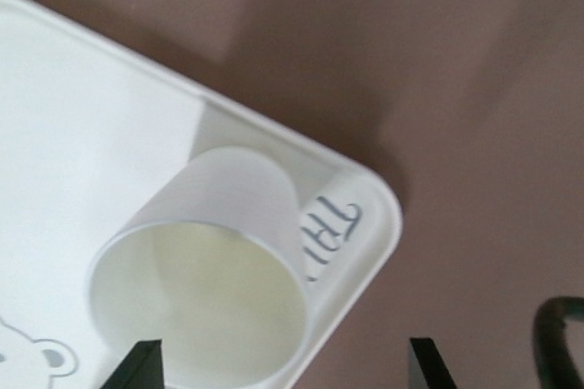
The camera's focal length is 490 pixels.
(1) Which way should the end effector shift to line up with the cup near [201, 274], left or right? Reply in plain English.
Solution: The cup near [201, 274]? left.
(2) how far till the fingertips are even with the tray near [51, 130]
Roughly is fine. Reply in plain English.
Solution: That'd be 70 millimeters.
(3) How much do the fingers need to go left or right to get in line with the tray near [51, 130]? Roughly is fine. Reply in plain English.
Solution: It's 112 millimeters left.
(4) Would the cup near [201, 274] remain out ahead of the end effector after it moves 20 millimeters forward? Reply YES or NO.
Solution: YES
(5) In the wrist cam, what up/down offset separates the end effector's pointing axis from the cup near [201, 274]? Roughly is fine. Reply in plain English.
Solution: That's 12 millimeters up, gripper frame.
(6) The tray near [51, 130]: how far above or below the gripper axis, as the wrist camera sees it? Roughly is fine. Reply in plain English.
Solution: I'd say 73 millimeters up.
